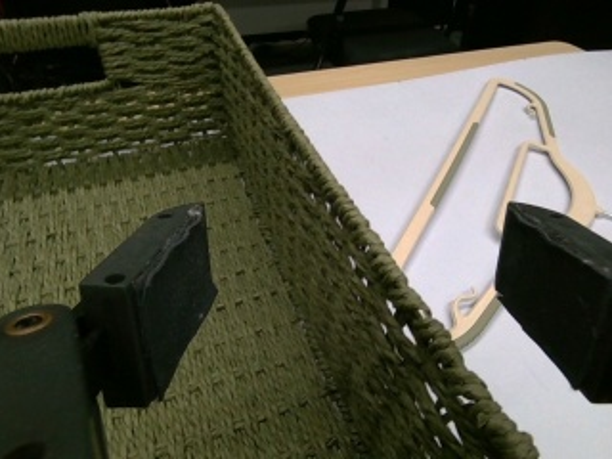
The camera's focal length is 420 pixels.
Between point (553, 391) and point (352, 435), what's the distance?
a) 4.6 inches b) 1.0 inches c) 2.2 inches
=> a
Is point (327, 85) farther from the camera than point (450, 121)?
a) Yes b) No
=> a
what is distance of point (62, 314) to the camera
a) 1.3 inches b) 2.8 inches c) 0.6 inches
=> b
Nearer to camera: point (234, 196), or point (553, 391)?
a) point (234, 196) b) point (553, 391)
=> b
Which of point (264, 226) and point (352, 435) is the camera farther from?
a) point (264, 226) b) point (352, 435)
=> a
